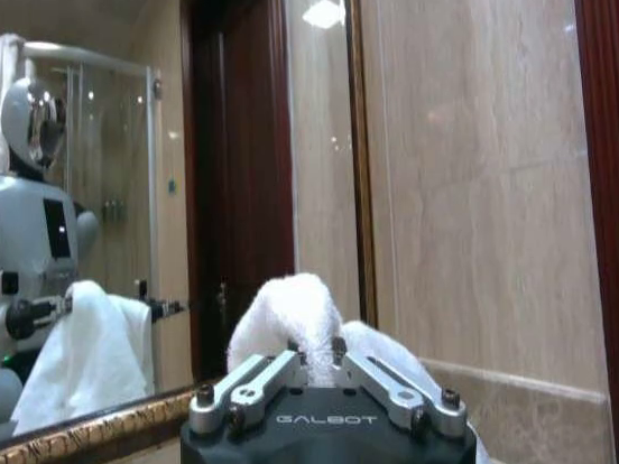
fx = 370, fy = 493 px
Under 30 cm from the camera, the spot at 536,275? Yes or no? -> No
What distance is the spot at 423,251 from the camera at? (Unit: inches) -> 32.3 in
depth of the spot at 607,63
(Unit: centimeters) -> 56.8 cm
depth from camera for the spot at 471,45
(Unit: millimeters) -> 748 mm
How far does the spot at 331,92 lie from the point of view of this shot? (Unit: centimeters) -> 103.8 cm
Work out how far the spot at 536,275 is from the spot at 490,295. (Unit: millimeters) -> 85 mm
